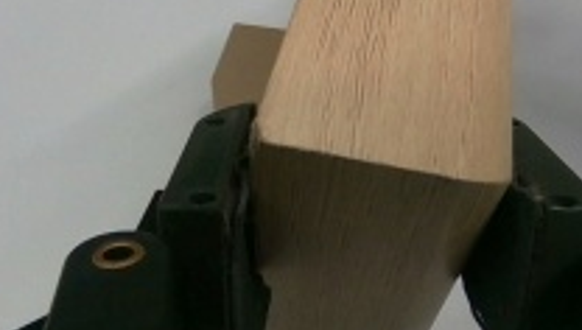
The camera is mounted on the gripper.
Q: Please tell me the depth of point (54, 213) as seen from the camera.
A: about 20.3 centimeters
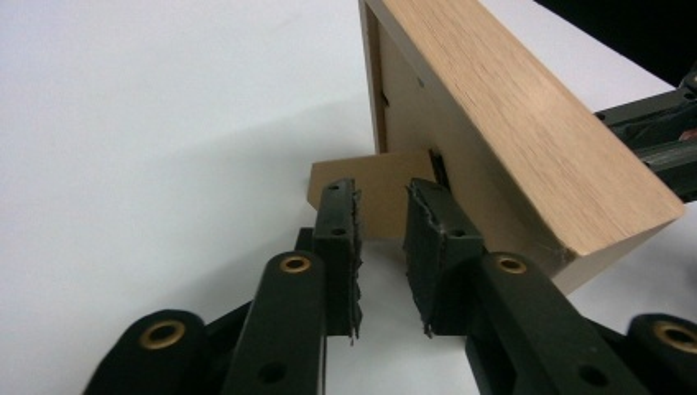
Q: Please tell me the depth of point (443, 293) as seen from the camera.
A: about 8.0 centimeters
